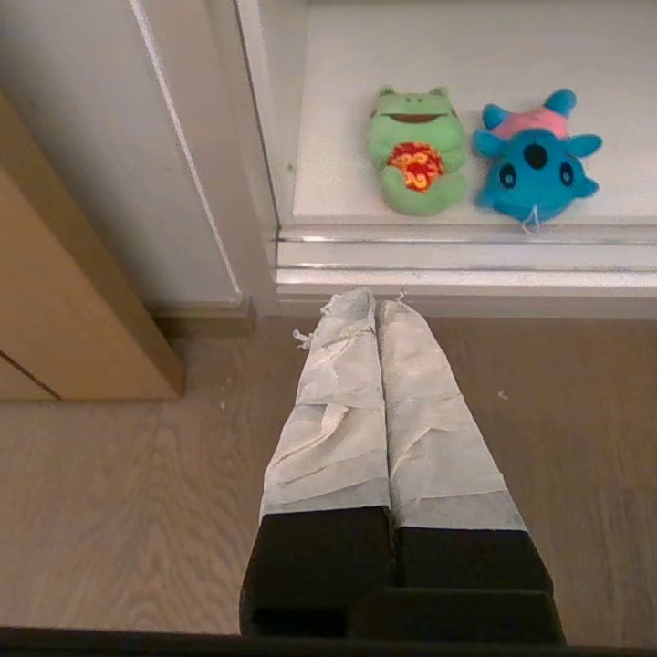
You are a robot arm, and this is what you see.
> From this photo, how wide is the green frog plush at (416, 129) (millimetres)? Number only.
126
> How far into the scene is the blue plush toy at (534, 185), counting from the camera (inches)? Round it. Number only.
28
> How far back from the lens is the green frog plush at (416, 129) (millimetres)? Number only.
751
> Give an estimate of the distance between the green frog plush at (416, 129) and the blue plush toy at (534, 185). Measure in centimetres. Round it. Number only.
16
